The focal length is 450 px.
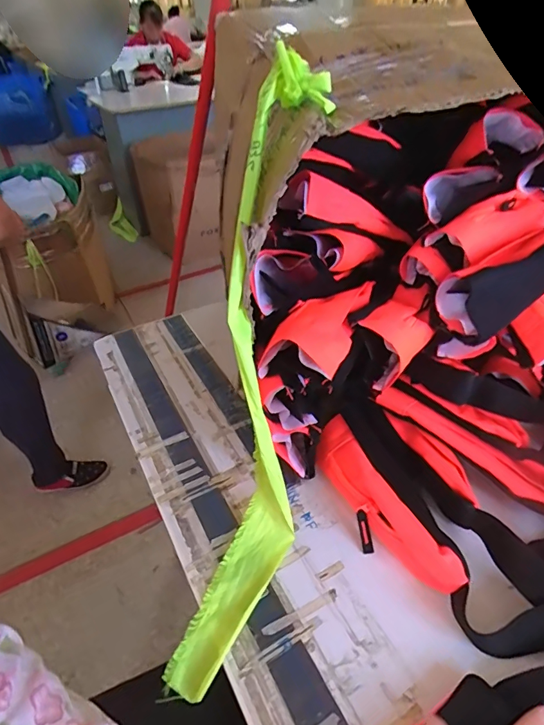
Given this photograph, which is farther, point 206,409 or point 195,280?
point 195,280

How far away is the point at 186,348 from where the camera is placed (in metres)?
0.783

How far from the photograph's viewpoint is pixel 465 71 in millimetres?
385

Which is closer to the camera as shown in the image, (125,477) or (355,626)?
(355,626)

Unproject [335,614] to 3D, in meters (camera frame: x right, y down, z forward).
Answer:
(0.064, 0.252, 0.444)

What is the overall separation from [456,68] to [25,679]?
0.600m

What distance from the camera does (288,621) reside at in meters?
0.440

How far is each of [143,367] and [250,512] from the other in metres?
0.333

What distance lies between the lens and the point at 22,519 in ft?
4.602

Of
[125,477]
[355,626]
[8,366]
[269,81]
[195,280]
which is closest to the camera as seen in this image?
[269,81]

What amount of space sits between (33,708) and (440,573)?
1.160ft

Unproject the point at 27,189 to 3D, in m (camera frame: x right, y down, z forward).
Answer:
(-1.067, -0.755, 1.946)

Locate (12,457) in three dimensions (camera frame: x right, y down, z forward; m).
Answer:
(-0.792, 0.291, 1.358)

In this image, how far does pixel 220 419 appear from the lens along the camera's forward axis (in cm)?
65.4

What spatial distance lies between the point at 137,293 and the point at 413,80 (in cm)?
219.3

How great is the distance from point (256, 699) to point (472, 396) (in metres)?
0.382

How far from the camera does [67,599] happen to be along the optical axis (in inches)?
45.52

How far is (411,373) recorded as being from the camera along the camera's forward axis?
57.6cm

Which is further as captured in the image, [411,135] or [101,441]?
[101,441]

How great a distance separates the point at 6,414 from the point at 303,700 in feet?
3.793

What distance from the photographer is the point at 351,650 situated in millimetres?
419

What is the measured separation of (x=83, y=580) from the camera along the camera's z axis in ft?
3.912

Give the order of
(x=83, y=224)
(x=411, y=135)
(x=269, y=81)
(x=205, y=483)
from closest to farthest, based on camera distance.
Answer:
(x=269, y=81) < (x=205, y=483) < (x=411, y=135) < (x=83, y=224)
